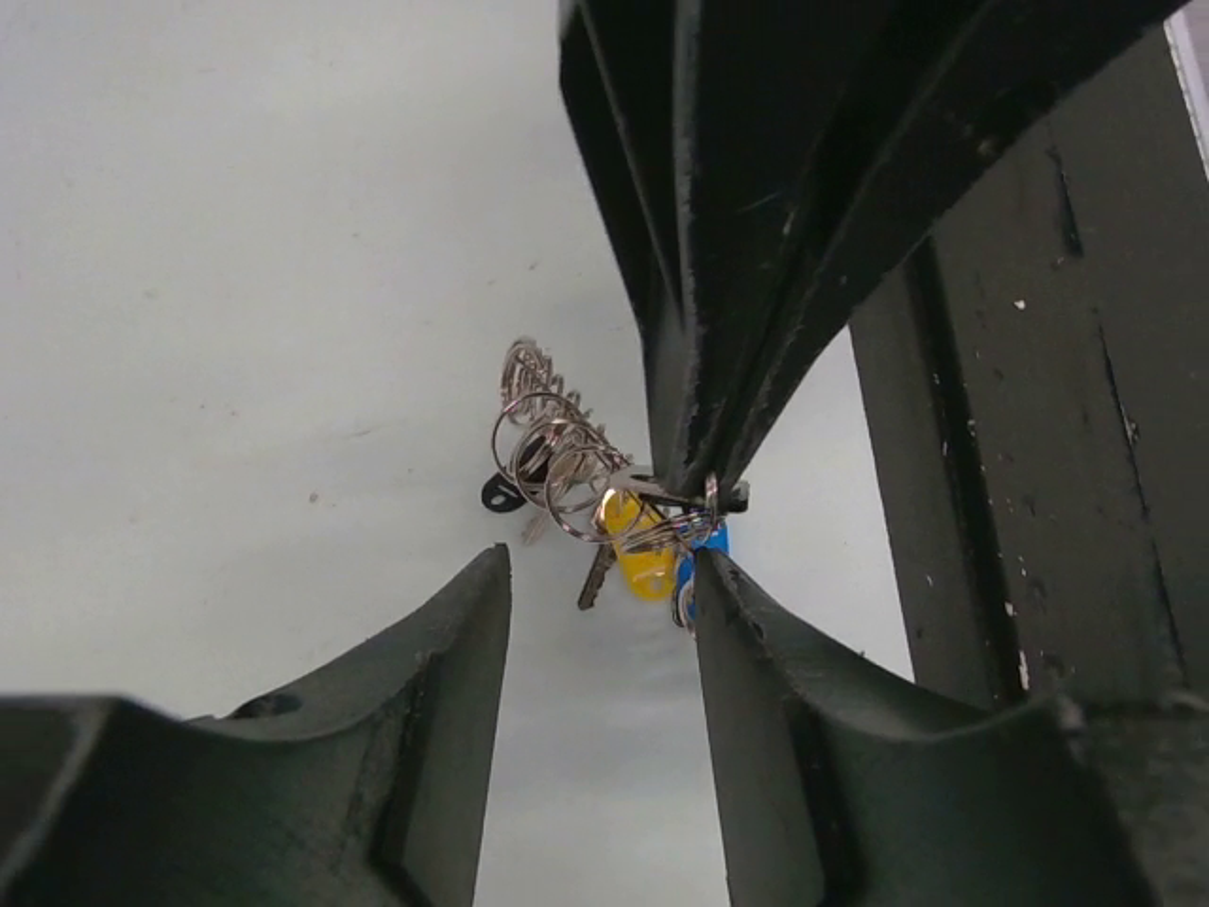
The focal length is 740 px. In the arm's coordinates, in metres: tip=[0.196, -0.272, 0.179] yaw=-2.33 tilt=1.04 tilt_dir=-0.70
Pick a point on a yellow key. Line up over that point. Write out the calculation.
Yellow key: pixel (648, 571)
Going straight down, the gripper lands at: (648, 561)
Offset right in the image ≈ 0.000 m
Offset up in the image ≈ -0.004 m
Image right, in the arm's axes = (cos(yaw), sin(yaw)) = (cos(-2.33), sin(-2.33)) = (-0.688, -0.725)
Image up, in the arm's axes = (-sin(yaw), cos(yaw)) = (0.725, -0.688)
Move = offset right · image right + offset up · image up = 0.000 · (-0.688, -0.725) + (-0.004) · (0.725, -0.688) = (-0.003, 0.003) m
Goal = tip + move = (0.196, -0.272) + (-0.003, 0.003) = (0.193, -0.269) m
Distance to move = √((-0.003)² + 0.003²) = 0.004 m
Lined up already (within 0.02 m)? 0.004 < 0.02, so yes
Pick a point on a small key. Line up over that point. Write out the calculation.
Small key: pixel (586, 599)
Going straight down, the gripper lands at: (648, 561)
Offset right in the image ≈ -0.026 m
Offset up in the image ≈ -0.016 m
Image right, in the arm's axes = (cos(yaw), sin(yaw)) = (cos(-2.33), sin(-2.33)) = (-0.688, -0.725)
Image up, in the arm's axes = (-sin(yaw), cos(yaw)) = (0.725, -0.688)
Move = offset right · image right + offset up · image up = -0.026 · (-0.688, -0.725) + (-0.016) · (0.725, -0.688) = (0.006, 0.030) m
Goal = tip + move = (0.196, -0.272) + (0.006, 0.030) = (0.202, -0.242) m
Distance to move = √(0.006² + 0.030²) = 0.031 m
Lined up already (within 0.02 m)? 0.031 ≥ 0.02, so no
